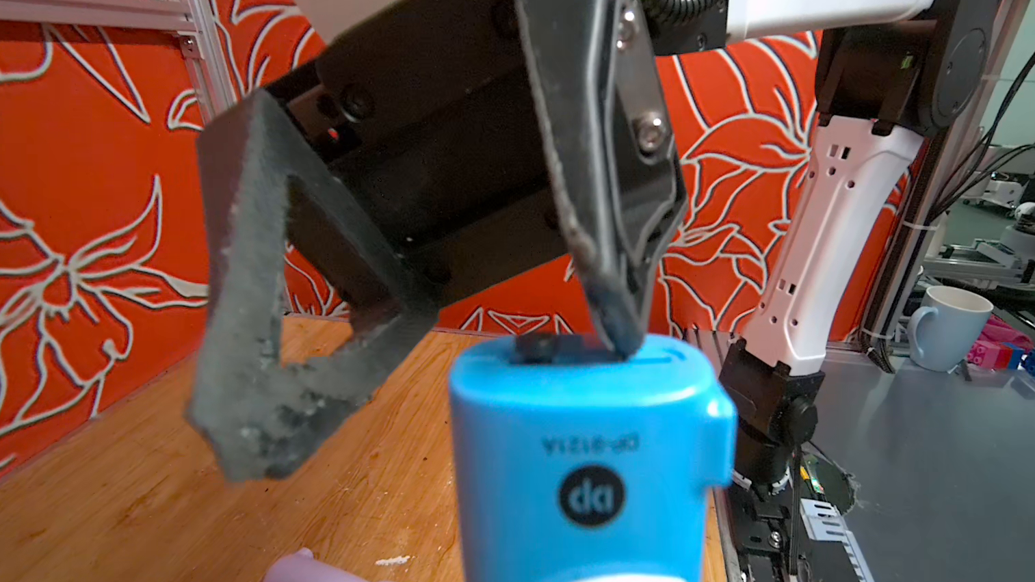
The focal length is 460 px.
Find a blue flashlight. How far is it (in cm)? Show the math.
Position in the image: (585, 515)
Opposite edges: (463, 552), (702, 548)
Apparent size = sqrt((702 - 463)^2 + (552 - 548)^2) = 239 px
Real size ≈ 3.3 cm
Distance = focal length * real size / apparent size = 460 * 3.3 / 239 = 6.4 cm
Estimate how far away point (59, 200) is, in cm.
50.6
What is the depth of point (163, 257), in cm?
62.5
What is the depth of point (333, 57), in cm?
10.5
